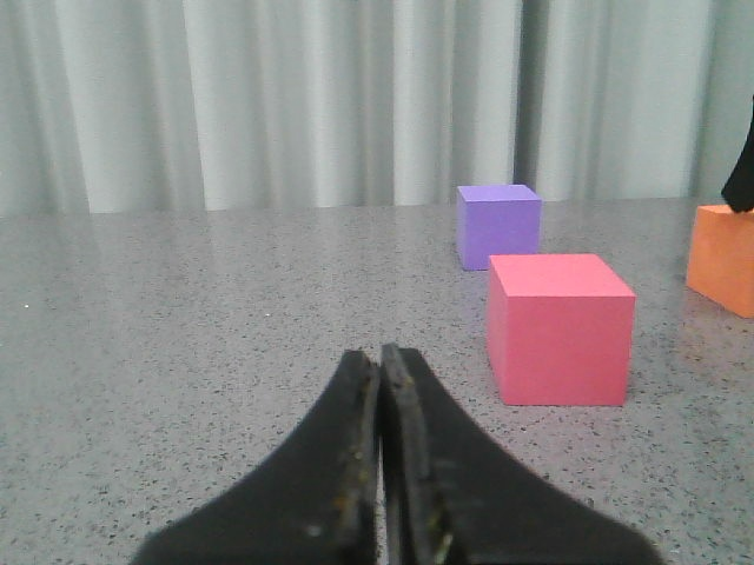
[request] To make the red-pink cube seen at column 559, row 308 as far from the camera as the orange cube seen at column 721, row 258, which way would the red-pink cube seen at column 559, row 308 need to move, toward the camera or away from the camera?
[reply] away from the camera
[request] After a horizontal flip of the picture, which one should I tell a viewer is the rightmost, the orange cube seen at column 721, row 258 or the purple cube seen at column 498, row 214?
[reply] the purple cube
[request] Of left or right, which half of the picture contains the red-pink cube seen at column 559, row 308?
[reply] right
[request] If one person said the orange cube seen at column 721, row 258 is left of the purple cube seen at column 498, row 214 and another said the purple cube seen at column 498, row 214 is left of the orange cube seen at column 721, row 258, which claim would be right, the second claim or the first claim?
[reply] the second claim
